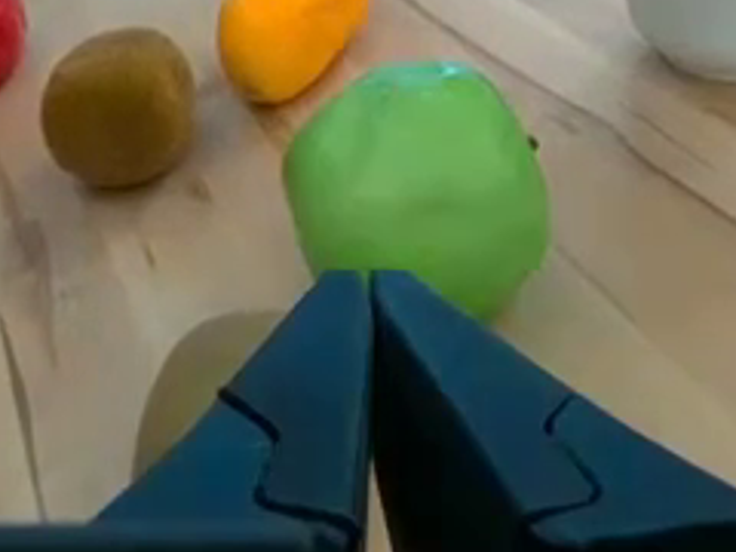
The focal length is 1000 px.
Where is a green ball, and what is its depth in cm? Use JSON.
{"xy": [412, 179], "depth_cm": 26.3}
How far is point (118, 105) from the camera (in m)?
0.37
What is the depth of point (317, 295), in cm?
9.8
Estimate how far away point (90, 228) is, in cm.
38.0
